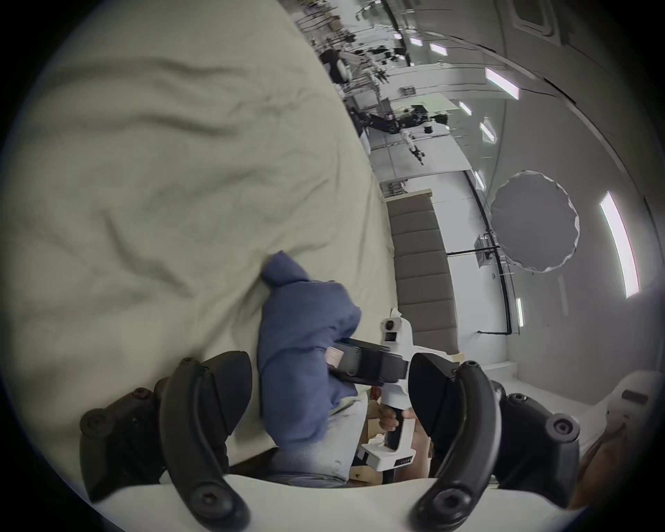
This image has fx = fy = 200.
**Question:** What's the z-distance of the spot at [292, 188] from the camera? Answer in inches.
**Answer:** Depth: 9.2in.

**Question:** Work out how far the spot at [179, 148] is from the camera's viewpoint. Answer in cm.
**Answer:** It's about 9.2cm away.

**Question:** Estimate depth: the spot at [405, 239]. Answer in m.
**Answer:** 1.260m or so.

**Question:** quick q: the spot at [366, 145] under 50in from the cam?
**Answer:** No

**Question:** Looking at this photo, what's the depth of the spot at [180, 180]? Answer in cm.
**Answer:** Estimated at 9.7cm.

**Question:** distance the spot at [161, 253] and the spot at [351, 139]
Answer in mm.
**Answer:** Roughly 799mm in a straight line.

